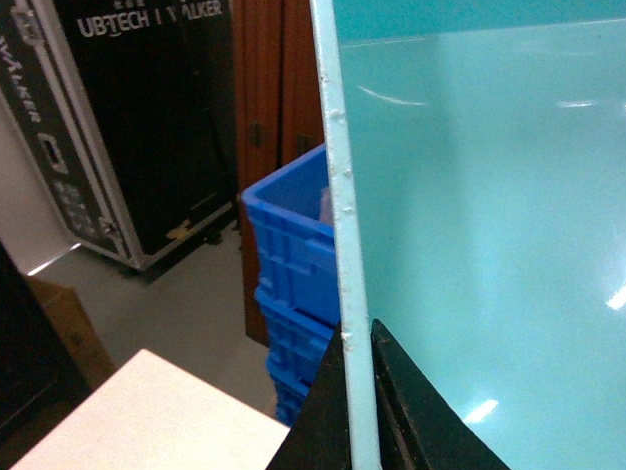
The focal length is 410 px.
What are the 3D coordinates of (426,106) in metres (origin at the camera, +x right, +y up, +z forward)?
(0.049, 0.056, 0.177)

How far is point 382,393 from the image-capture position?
7.9 centimetres

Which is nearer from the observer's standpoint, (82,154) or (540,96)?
(540,96)

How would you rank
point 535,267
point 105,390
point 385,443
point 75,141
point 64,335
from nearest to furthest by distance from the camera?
point 385,443, point 535,267, point 105,390, point 64,335, point 75,141

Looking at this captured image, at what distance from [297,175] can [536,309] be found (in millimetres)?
466

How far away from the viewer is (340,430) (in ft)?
0.214

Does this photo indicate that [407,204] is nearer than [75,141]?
Yes

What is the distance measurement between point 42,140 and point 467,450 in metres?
1.800

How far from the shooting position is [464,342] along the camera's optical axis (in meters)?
0.159

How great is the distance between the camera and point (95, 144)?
1388 mm

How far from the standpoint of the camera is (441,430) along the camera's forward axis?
0.216 feet

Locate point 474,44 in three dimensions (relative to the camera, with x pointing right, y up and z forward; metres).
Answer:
(0.073, 0.086, 0.182)

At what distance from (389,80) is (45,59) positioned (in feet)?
4.714

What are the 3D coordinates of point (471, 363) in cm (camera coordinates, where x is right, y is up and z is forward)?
(6.3, -5.1, 15.7)

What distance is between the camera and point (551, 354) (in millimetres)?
160

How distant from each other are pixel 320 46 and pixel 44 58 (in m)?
1.515

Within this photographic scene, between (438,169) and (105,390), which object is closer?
(438,169)

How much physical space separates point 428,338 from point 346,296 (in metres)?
0.095

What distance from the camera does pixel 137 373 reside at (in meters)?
0.566

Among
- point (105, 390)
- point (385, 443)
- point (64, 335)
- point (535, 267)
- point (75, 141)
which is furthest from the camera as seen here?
point (75, 141)

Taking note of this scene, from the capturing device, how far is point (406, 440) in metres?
0.069

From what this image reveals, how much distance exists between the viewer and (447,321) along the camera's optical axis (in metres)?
0.160

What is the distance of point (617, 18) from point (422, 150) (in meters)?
0.111
